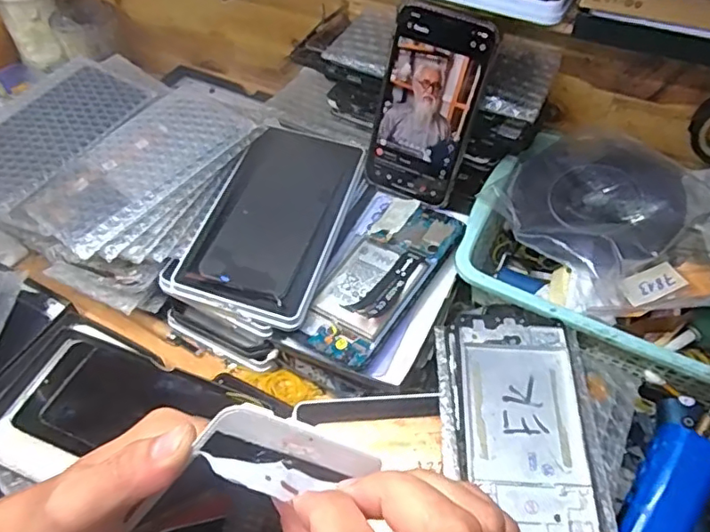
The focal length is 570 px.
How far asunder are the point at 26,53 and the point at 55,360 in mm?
448

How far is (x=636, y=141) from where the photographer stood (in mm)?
475

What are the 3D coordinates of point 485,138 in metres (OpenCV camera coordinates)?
(0.105, -0.104, 0.462)

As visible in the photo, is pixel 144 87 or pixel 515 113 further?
pixel 144 87

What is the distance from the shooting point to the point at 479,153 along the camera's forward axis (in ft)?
1.56

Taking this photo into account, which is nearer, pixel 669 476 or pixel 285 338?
pixel 669 476

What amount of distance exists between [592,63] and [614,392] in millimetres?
257

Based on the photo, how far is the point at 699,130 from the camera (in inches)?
16.84

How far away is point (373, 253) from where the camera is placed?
1.479 ft

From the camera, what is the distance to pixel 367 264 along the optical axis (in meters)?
0.44

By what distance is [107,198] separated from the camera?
426 mm

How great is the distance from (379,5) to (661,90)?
24.4 cm

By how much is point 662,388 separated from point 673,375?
15 mm

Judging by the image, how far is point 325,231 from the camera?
17.79 inches

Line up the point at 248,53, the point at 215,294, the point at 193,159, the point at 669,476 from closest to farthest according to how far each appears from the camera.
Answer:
the point at 669,476 → the point at 215,294 → the point at 193,159 → the point at 248,53

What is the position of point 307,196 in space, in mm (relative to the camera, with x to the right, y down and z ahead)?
(-40, -59, 477)

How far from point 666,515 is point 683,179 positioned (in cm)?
25.2

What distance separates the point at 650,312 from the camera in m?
0.41

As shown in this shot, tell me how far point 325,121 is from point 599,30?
0.809 ft

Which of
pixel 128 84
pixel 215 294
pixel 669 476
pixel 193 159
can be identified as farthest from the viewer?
pixel 128 84

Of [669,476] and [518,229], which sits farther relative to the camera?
[518,229]

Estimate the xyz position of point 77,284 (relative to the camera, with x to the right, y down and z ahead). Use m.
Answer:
(-0.223, 0.015, 0.457)

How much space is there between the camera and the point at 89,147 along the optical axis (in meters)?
0.46
